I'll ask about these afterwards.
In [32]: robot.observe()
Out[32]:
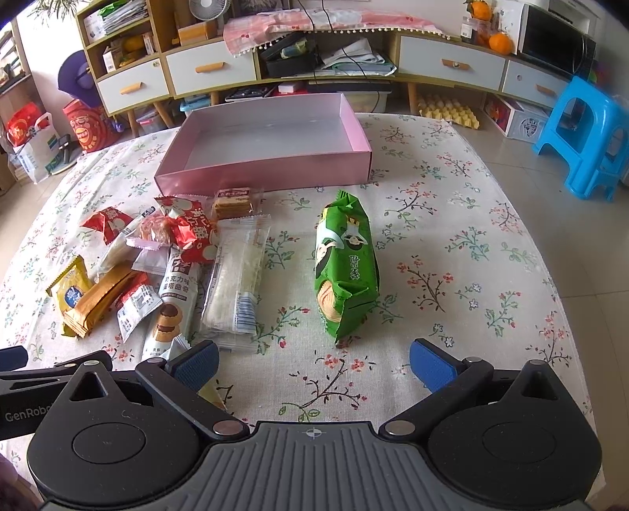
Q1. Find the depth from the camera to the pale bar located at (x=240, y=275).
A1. I'd say 237 mm.

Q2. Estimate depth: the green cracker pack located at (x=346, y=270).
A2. Approximately 201 mm.

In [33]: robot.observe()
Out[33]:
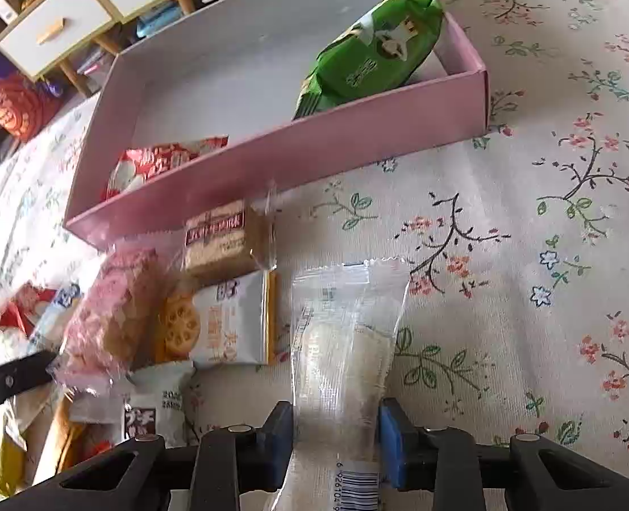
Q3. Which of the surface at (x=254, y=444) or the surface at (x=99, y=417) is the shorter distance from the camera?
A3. Should be the surface at (x=254, y=444).

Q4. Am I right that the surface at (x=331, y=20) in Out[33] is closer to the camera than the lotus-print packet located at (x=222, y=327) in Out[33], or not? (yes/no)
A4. No

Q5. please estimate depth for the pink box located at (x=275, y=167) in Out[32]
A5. 302 mm from the camera.

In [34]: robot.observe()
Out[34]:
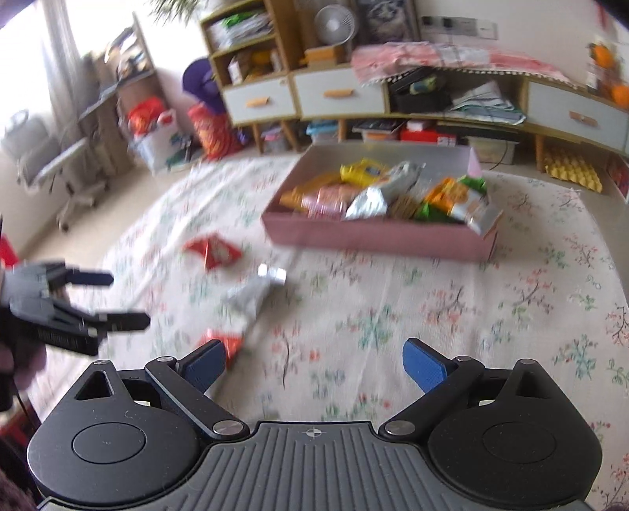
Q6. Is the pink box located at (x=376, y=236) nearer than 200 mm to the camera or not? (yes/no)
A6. No

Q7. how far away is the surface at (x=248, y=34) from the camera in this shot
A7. I'd estimate 898 mm.

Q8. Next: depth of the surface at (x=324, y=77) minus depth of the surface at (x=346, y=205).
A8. Close to 669 mm.

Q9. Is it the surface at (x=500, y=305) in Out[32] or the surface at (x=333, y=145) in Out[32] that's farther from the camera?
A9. Looks like the surface at (x=333, y=145) in Out[32].

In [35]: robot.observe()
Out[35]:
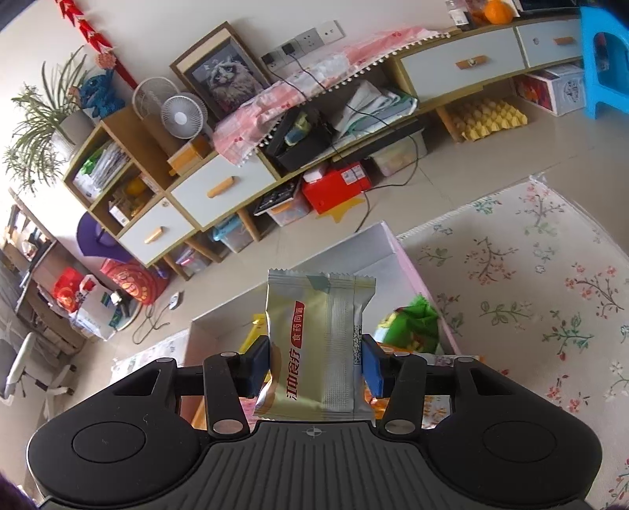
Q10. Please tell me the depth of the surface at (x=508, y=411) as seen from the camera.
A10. The surface at (x=508, y=411) sits about 54 mm away.

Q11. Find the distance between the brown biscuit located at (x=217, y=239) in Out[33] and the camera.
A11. The depth is 211 mm.

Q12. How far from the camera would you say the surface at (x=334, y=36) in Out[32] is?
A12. The camera is 910 mm from the surface at (x=334, y=36) in Out[32].

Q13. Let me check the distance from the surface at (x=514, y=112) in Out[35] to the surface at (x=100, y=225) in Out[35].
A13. Close to 1832 mm.

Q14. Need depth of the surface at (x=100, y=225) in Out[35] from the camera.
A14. 1104 mm, roughly.

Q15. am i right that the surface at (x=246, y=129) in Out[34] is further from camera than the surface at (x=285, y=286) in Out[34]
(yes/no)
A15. Yes

